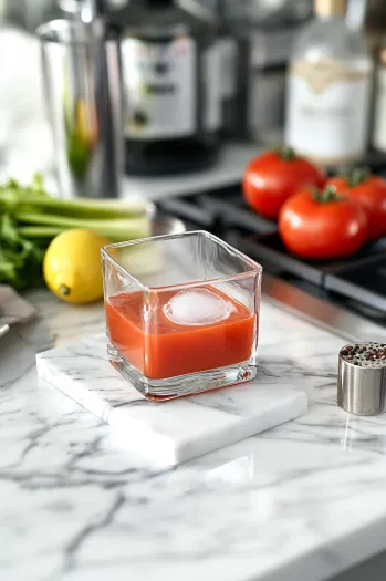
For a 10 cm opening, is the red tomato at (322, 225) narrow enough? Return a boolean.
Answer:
true
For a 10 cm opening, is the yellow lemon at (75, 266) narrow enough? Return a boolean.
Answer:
true
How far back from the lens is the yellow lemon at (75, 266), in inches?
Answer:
approx. 42.4 in
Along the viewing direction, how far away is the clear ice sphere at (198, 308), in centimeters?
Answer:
approx. 92.2 cm
